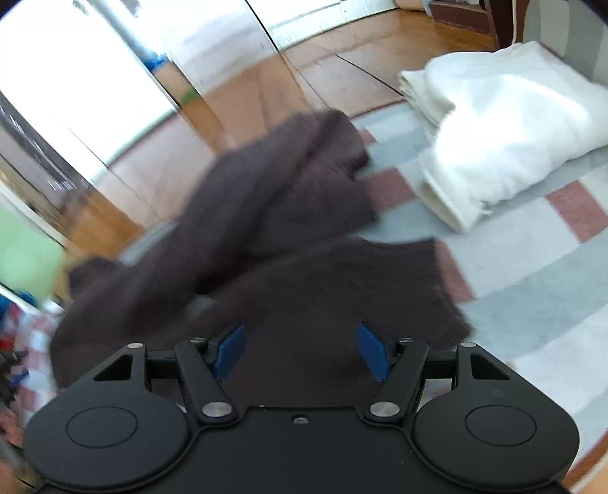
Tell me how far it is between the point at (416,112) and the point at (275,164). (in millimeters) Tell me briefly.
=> It's about 242 mm.
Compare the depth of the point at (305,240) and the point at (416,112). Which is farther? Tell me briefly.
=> The point at (416,112), I'd say.
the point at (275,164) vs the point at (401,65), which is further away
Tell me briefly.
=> The point at (401,65).
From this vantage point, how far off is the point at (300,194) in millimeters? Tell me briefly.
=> The camera is 287 mm from the point at (300,194).
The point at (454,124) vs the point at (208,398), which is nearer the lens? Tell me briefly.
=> Closer: the point at (208,398)
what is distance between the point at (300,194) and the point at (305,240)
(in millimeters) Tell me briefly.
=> Approximately 51 mm.
